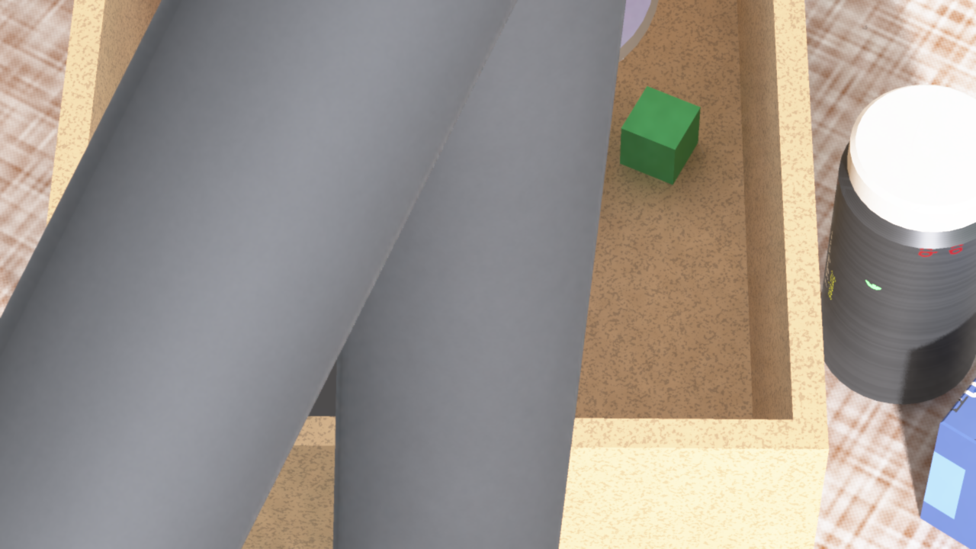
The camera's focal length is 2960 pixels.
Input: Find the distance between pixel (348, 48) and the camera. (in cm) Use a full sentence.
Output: The picture puts pixel (348, 48) at a depth of 50.7 cm.
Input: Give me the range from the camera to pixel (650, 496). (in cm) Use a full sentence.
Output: The depth of pixel (650, 496) is 97.4 cm.
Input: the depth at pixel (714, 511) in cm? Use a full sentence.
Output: Measured from the camera, pixel (714, 511) is 98.1 cm away.
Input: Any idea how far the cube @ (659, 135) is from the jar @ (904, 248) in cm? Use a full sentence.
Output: The estimated distance from the jar @ (904, 248) to the cube @ (659, 135) is 16.3 cm.
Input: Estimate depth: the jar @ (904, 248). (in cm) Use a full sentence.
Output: Measured from the camera, the jar @ (904, 248) is 106.3 cm away.
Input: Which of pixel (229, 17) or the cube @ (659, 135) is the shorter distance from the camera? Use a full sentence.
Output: In the comparison between pixel (229, 17) and the cube @ (659, 135), the closer to the camera is pixel (229, 17).
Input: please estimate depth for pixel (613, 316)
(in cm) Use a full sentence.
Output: From the viewpoint of this photo, pixel (613, 316) is 117.7 cm away.
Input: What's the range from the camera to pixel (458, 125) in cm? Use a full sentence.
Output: Pixel (458, 125) is at a depth of 58.8 cm.
